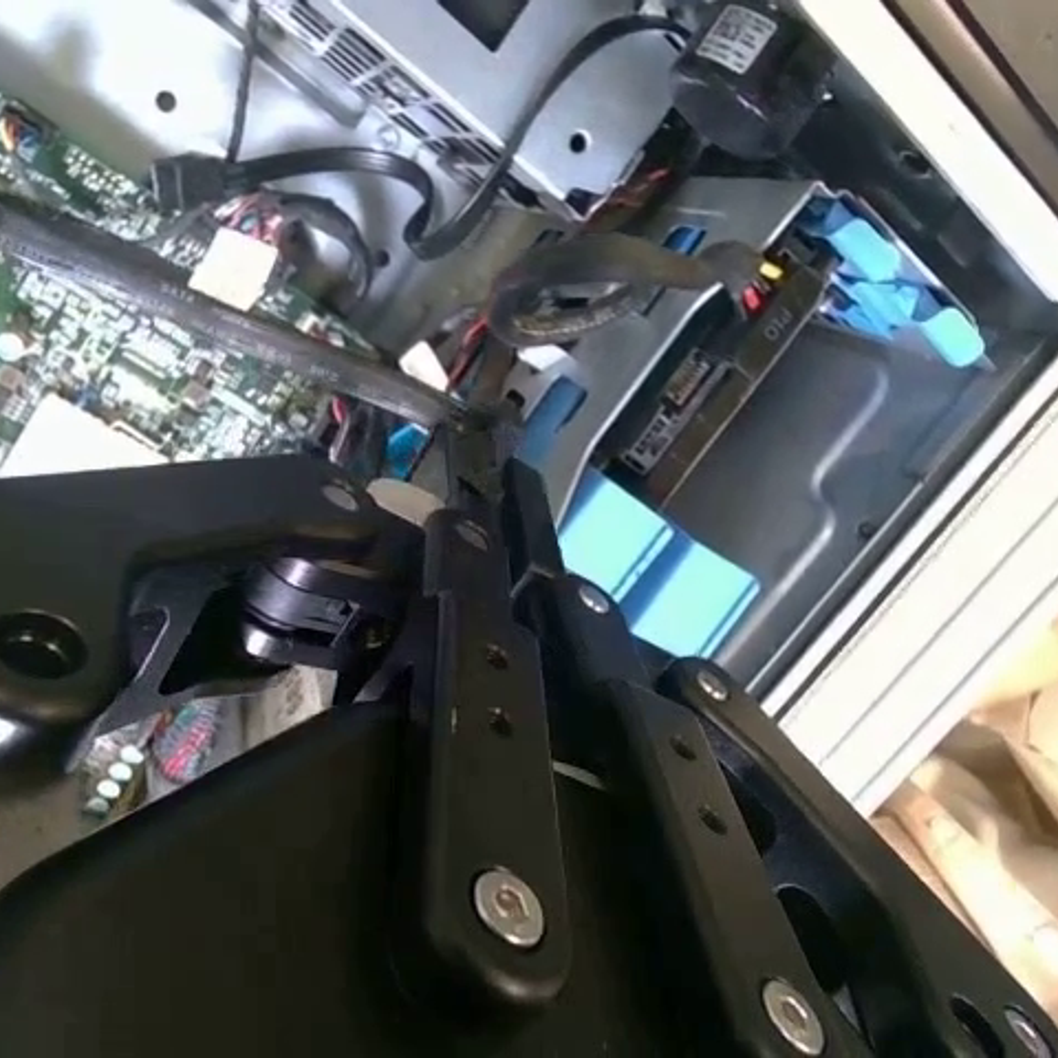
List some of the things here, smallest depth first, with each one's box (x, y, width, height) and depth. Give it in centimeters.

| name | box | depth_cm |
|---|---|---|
| blue plastic latch | [805, 203, 99, 79] | 17.5 |
| blue plastic latch | [919, 306, 66, 62] | 18.5 |
| blue plastic latch | [560, 469, 200, 188] | 20.3 |
| blue plastic latch | [663, 225, 45, 31] | 20.5 |
| blue plastic latch | [835, 278, 86, 59] | 21.1 |
| blue plastic latch | [518, 377, 68, 90] | 21.9 |

